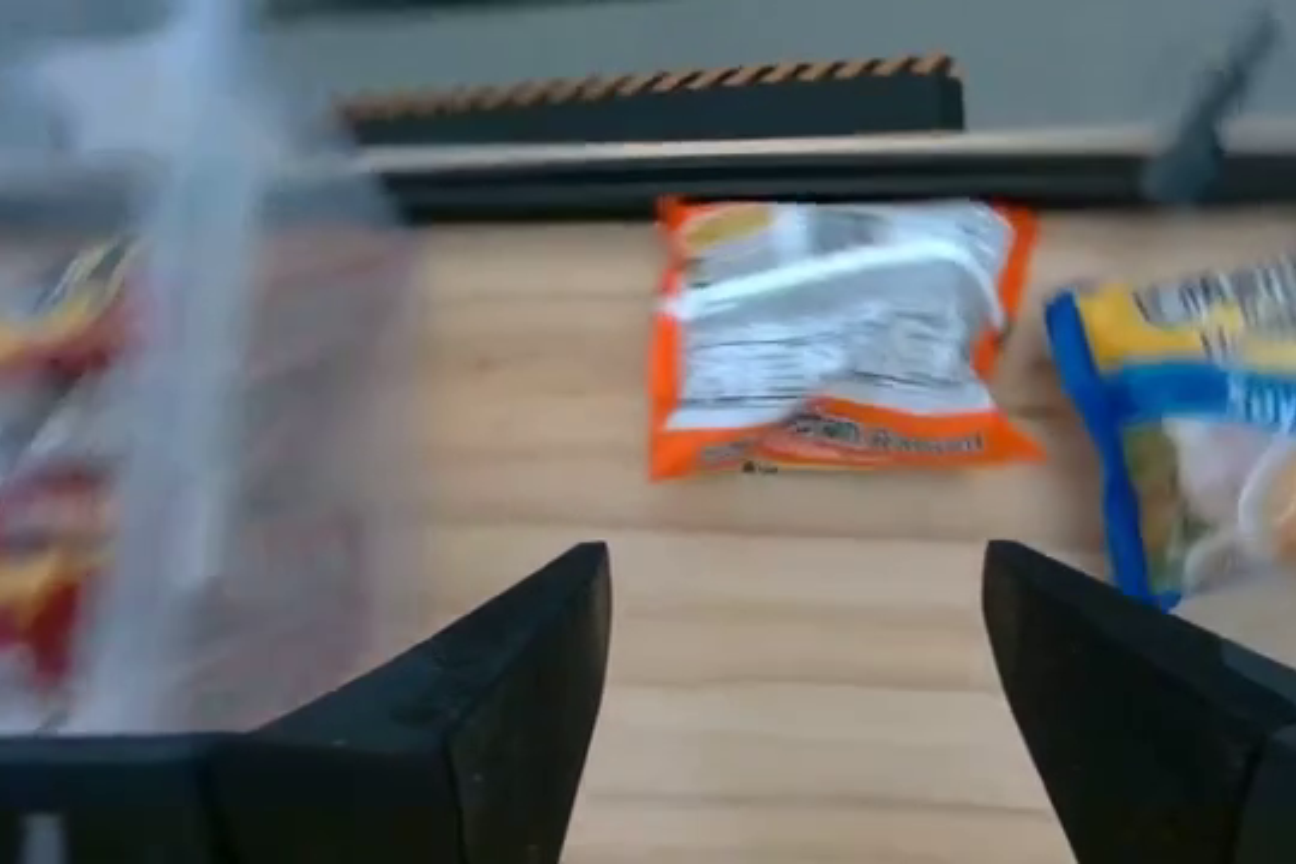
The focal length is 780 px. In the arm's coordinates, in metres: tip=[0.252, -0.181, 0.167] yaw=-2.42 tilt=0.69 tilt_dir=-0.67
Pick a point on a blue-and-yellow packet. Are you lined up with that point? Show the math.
Blue-and-yellow packet: at (1280, 421)
Spot straight below the gripper: (836, 644)
Offset right in the picture: about 0.144 m
Offset up in the picture: about 0.065 m
Picture right, in the arm's axes = (cos(yaw), sin(yaw)) = (cos(-2.42), sin(-2.42)) = (-0.751, -0.661)
Picture up, in the arm's axes = (-sin(yaw), cos(yaw)) = (0.661, -0.751)
Move = offset right * picture right + offset up * picture up = 0.144 * (-0.751, -0.661) + 0.065 * (0.661, -0.751) = (-0.065, -0.144) m
Target = tip + move = (0.252, -0.181) + (-0.065, -0.144) = (0.187, -0.325) m
Distance to move = sqrt((-0.065)^2 + (-0.144)^2) = 0.158 m
Lined up (within 0.02 m)? 0.158 >= 0.02, so no
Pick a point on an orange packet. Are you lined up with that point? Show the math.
Orange packet: at (836, 337)
Spot straight below the gripper: (836, 644)
Offset right in the picture: about 0.005 m
Offset up in the picture: about 0.103 m
Picture right, in the arm's axes = (cos(yaw), sin(yaw)) = (cos(-2.42), sin(-2.42)) = (-0.751, -0.661)
Picture up, in the arm's axes = (-sin(yaw), cos(yaw)) = (0.661, -0.751)
Move = offset right * picture right + offset up * picture up = 0.005 * (-0.751, -0.661) + 0.103 * (0.661, -0.751) = (0.064, -0.081) m
Target = tip + move = (0.252, -0.181) + (0.064, -0.081) = (0.316, -0.262) m
Distance to move = sqrt(0.064^2 + (-0.081)^2) = 0.103 m
Lined up (within 0.02 m)? 0.103 >= 0.02, so no
